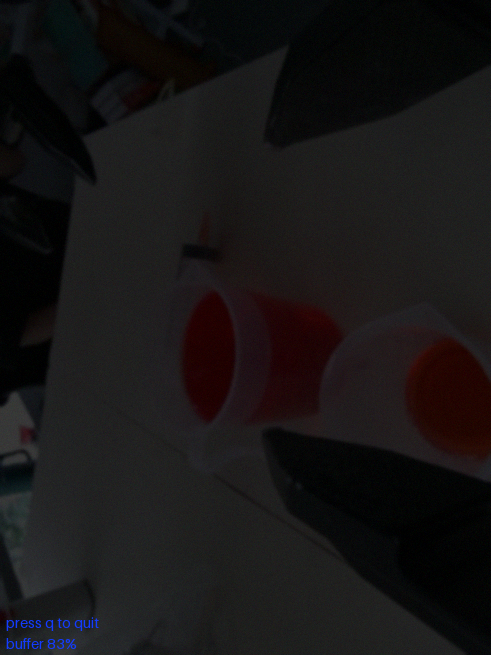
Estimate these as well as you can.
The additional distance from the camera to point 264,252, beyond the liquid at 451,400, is 12.6 cm.
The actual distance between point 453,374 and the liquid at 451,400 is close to 1.4 cm.
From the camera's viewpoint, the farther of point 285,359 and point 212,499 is point 212,499.
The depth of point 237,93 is 38.6 cm.
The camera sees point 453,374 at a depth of 21.0 cm.
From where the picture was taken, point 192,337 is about 27.6 cm away.
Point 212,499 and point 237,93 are 37.8 cm apart.
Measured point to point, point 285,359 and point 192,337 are 7.3 cm apart.
